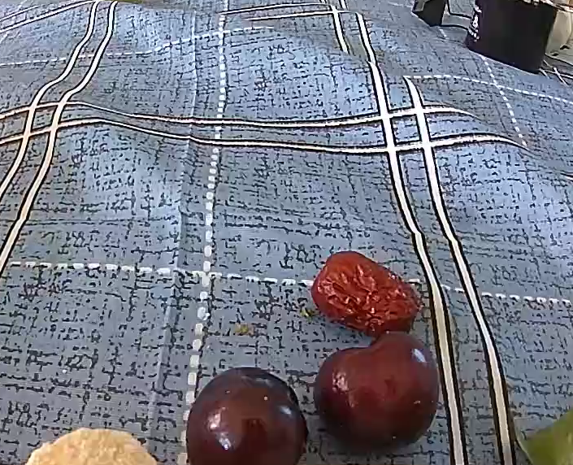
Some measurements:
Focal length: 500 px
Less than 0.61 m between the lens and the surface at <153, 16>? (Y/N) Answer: Y
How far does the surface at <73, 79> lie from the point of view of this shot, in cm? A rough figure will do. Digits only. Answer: 23
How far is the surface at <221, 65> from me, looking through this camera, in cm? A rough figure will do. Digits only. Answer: 23
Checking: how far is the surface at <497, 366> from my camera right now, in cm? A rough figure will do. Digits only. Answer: 13
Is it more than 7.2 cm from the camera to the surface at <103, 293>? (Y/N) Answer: Y
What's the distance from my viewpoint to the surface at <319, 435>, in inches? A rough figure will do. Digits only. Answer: 4
